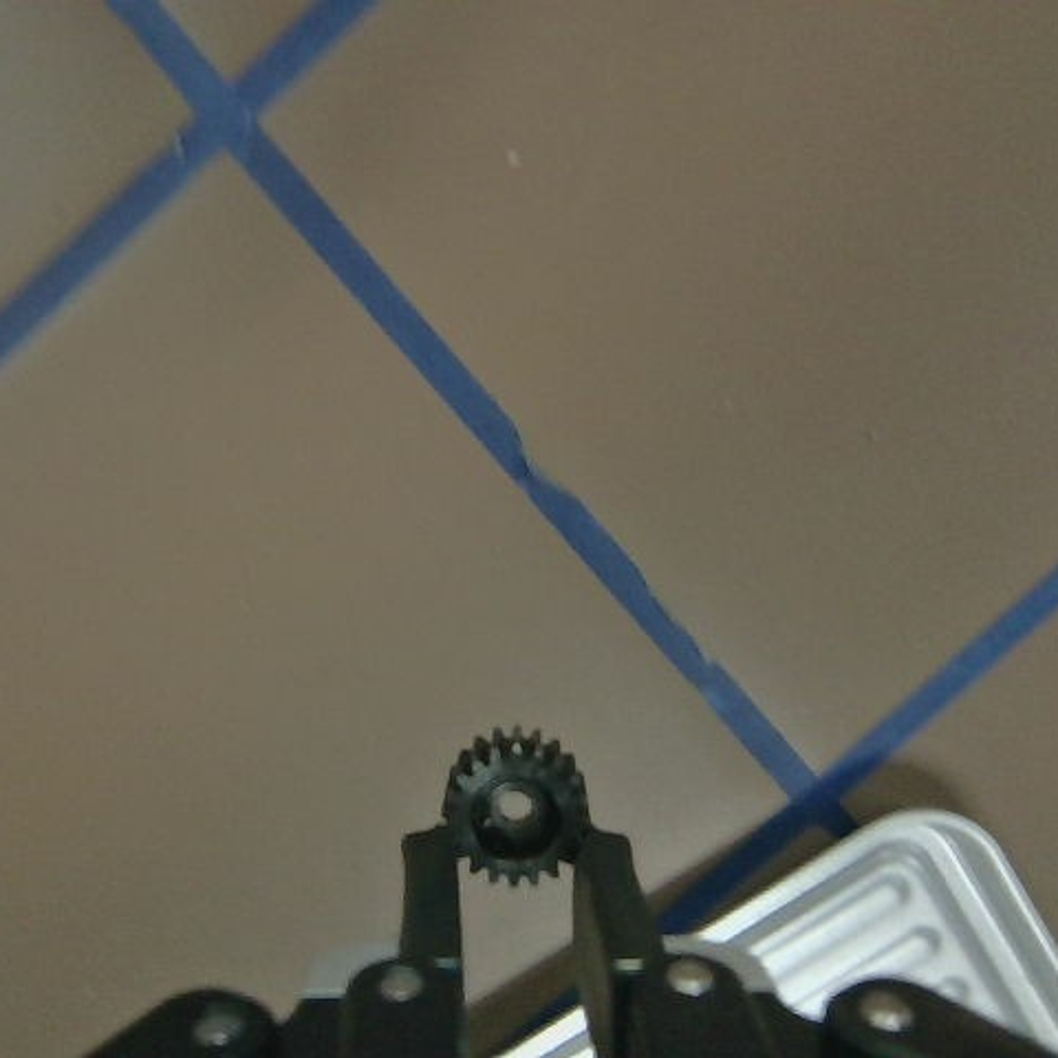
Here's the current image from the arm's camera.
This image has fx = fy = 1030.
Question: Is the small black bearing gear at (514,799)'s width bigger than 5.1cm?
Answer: no

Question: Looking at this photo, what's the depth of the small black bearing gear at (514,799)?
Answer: 15.6cm

